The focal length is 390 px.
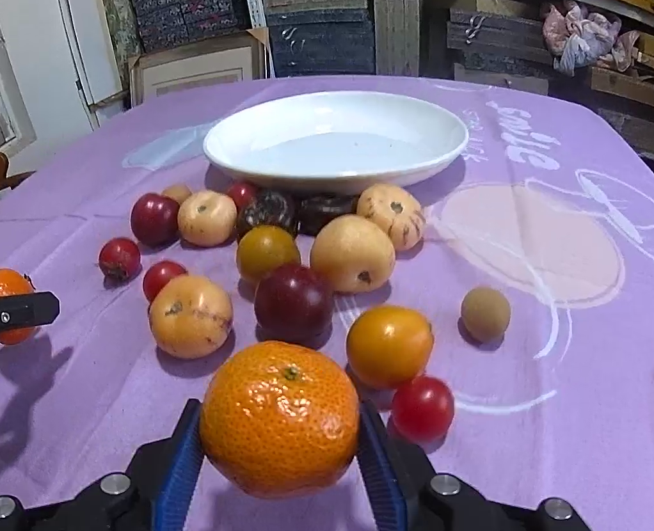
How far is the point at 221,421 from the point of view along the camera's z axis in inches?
3.61

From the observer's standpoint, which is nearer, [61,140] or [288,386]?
[288,386]

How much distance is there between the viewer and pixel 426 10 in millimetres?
1245

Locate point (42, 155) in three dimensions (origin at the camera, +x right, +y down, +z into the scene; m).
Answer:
(-1.080, -0.471, 1.199)

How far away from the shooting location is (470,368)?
0.616 feet

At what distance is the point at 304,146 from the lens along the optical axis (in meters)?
0.408

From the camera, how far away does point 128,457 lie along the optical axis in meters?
0.154

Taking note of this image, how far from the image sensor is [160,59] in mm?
1411

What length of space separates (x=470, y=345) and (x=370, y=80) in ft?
2.074

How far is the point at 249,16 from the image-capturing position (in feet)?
4.429

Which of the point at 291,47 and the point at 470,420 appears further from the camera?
the point at 291,47

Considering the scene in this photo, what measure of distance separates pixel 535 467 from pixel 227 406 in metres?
0.141

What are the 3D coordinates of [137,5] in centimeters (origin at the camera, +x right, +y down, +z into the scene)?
(-81.1, -124.7, 137.3)

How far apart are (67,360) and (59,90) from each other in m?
1.552

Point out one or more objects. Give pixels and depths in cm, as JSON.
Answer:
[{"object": "purple tablecloth", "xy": [573, 339], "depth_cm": 19.7}, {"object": "empty white oval plate", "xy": [438, 160], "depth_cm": 29.4}]

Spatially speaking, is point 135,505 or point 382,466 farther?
point 382,466

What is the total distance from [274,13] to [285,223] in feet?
4.647

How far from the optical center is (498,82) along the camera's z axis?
120.8 cm
